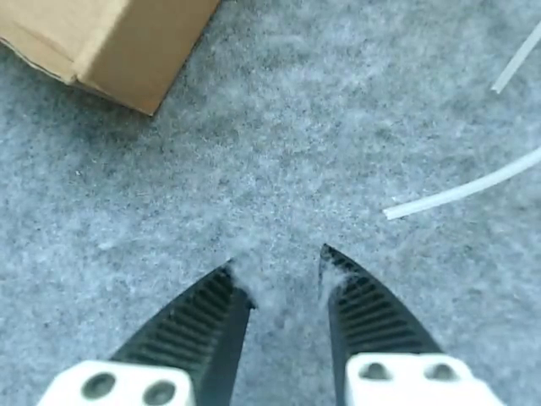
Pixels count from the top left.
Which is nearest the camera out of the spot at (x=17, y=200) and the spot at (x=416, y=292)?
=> the spot at (x=416, y=292)
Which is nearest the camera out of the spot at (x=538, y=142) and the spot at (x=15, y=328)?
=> the spot at (x=538, y=142)
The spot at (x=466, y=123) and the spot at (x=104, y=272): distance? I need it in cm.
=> approx. 13.9 centimetres
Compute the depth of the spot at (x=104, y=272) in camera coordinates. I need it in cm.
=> approx. 14.5 centimetres
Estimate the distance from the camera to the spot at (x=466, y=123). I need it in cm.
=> approx. 12.6 centimetres
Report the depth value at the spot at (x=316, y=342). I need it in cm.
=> approx. 13.0 centimetres
